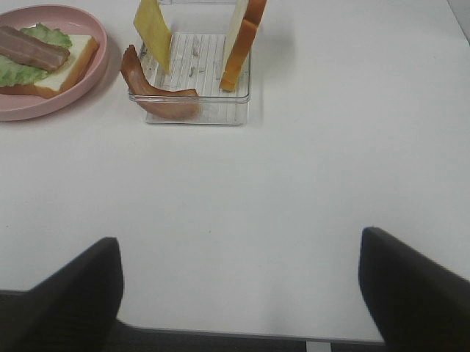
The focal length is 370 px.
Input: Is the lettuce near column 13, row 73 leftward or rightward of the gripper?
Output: To reach the lettuce near column 13, row 73, the hand has to go left.
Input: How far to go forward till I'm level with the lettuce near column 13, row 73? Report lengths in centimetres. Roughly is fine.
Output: The approach-axis offset between the TCP and the lettuce near column 13, row 73 is 35 cm.
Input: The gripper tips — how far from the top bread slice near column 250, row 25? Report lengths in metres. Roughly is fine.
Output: The Euclidean distance from the gripper fingertips to the top bread slice near column 250, row 25 is 0.31 m.
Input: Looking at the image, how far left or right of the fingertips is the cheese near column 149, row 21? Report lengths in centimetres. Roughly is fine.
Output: Taken left-right from the claw, the cheese near column 149, row 21 is located 10 cm left.
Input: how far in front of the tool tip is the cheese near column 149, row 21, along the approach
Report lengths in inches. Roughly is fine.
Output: The remaining forward travel before the fingers are even with the cheese near column 149, row 21 is 15 in.
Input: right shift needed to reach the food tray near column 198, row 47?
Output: no
